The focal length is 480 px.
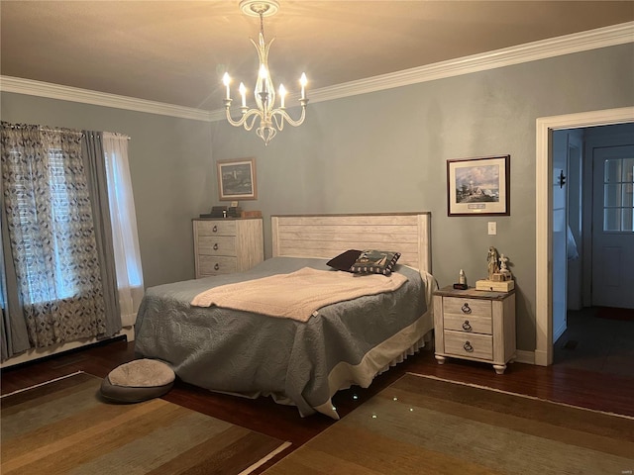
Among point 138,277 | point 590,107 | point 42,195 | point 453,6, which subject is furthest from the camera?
point 138,277

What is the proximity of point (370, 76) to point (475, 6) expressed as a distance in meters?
1.55

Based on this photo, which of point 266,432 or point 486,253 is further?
point 486,253

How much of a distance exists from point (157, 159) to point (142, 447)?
10.8 ft

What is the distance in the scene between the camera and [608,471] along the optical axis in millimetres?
2277

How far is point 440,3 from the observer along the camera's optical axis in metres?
2.76

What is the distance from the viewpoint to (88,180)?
4496 mm

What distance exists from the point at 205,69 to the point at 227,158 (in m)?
1.72

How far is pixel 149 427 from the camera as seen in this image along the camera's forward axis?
293cm

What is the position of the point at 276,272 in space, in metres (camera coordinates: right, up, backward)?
(-0.38, -0.33, -4.54)

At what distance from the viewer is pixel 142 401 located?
331 centimetres

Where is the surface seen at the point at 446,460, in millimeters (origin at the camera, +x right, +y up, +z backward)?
(660, -1141, -2438)

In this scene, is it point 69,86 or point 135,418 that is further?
point 69,86

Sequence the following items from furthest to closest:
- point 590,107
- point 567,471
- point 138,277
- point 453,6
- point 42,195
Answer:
1. point 138,277
2. point 42,195
3. point 590,107
4. point 453,6
5. point 567,471

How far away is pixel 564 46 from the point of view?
3479mm

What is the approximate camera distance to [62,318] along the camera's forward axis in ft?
14.2

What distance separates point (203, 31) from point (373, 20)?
1084 millimetres

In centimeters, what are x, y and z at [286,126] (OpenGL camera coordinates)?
(-32, 118, -505)

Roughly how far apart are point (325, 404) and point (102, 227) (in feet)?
9.67

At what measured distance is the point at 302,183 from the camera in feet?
16.3

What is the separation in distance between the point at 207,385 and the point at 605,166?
5.04 m

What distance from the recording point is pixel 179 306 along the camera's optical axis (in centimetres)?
359
